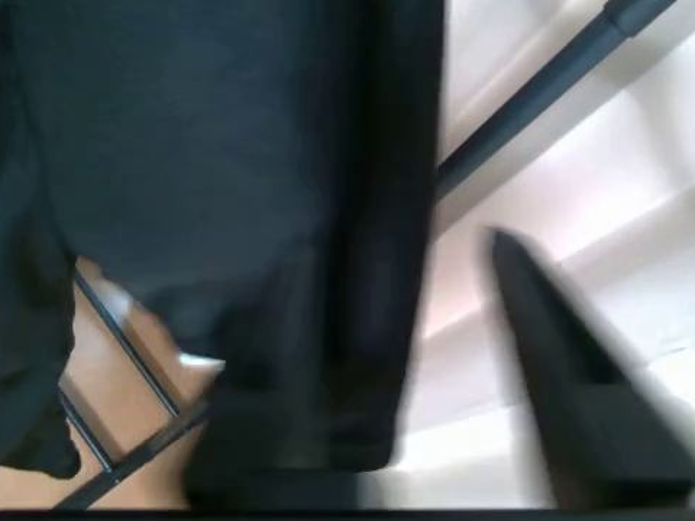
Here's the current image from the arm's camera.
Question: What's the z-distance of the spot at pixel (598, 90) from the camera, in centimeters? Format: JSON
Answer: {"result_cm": 41.3}

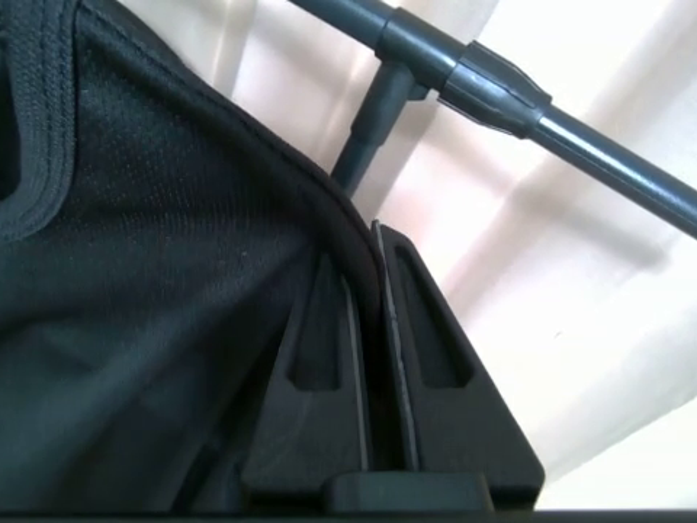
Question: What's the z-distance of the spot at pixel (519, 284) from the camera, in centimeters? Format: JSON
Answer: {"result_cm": 53.2}

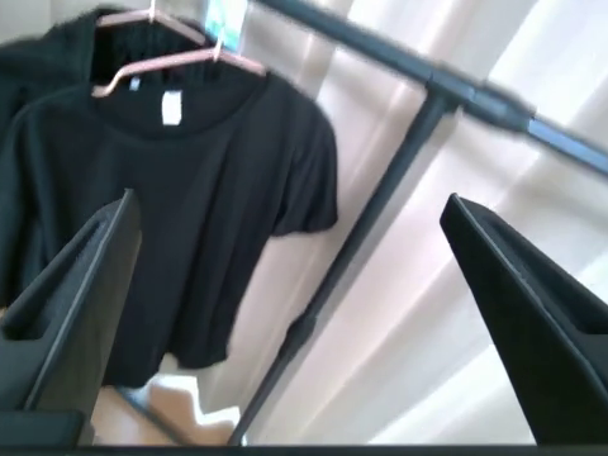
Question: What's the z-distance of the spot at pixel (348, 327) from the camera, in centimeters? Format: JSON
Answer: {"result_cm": 88.0}

